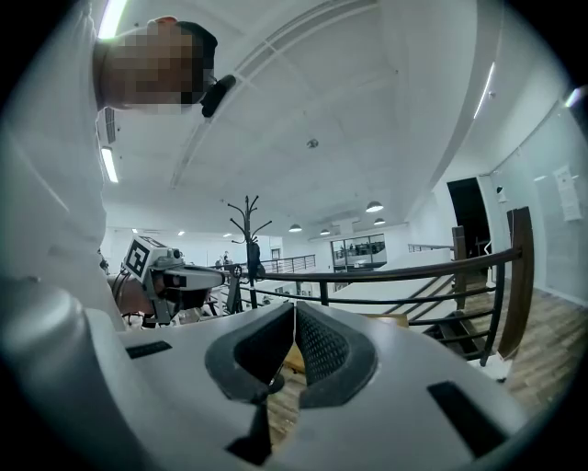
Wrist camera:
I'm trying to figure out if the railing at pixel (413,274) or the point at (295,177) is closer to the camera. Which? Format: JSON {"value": "railing at pixel (413,274)"}
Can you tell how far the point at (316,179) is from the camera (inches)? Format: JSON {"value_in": 169.0}
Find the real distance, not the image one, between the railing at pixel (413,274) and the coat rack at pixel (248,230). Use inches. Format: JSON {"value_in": 50.2}
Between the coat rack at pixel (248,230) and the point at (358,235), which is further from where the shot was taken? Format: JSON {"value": "point at (358,235)"}
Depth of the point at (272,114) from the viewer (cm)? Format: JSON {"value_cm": 203.4}
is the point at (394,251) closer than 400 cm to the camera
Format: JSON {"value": false}
